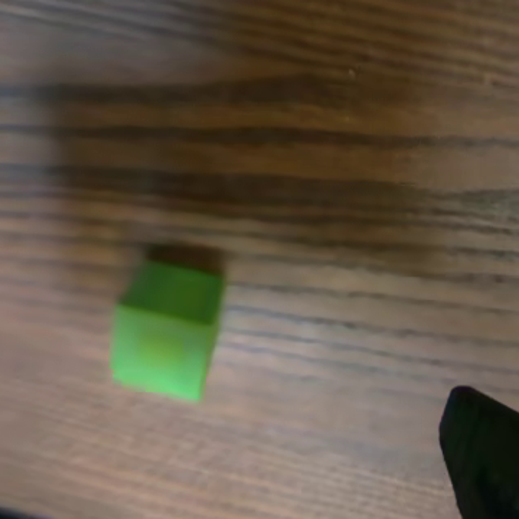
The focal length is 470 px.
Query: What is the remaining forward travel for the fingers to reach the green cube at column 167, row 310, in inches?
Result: ~1.0 in
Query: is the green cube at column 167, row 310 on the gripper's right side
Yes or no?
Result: no
